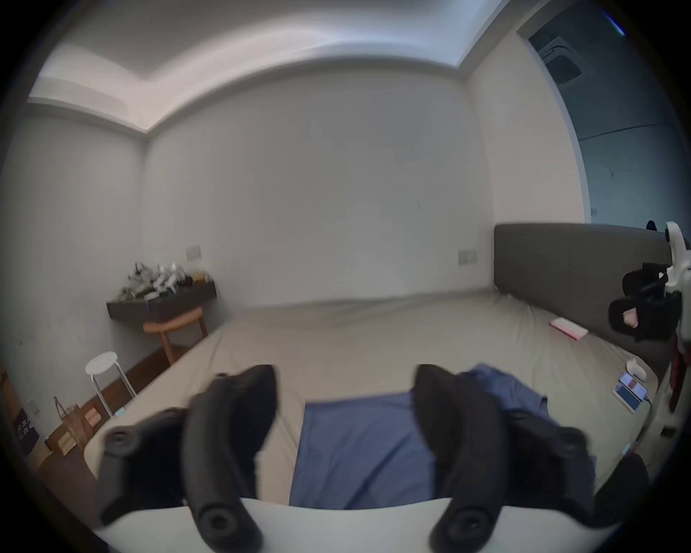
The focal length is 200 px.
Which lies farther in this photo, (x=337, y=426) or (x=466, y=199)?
(x=466, y=199)

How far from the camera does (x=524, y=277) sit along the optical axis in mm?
1007

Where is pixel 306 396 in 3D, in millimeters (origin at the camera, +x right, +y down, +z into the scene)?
(-125, 376, 565)

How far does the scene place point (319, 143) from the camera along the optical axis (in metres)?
1.242

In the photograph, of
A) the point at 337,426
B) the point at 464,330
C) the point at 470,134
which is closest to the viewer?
the point at 337,426

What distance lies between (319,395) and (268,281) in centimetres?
106.0

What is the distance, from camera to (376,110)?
1.176m

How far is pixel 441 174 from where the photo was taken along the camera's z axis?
1.271m

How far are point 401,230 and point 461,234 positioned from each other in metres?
0.477

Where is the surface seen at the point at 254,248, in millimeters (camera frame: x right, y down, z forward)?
(-668, -215, 1400)

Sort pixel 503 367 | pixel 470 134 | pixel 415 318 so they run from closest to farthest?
pixel 503 367, pixel 415 318, pixel 470 134

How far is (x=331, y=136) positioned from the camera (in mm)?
1231

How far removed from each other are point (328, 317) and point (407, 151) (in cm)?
126.4

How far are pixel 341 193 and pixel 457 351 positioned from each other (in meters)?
1.166

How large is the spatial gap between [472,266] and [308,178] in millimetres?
1385

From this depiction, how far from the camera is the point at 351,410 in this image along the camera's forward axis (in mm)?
500

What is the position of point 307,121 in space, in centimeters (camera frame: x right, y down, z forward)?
(-28.4, -114.6, 120.1)

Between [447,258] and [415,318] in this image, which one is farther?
[447,258]

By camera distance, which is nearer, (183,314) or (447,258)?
(183,314)

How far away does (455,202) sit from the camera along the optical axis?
1307mm

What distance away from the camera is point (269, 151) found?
1253mm

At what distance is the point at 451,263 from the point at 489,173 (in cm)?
84.2

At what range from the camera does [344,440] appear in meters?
0.397
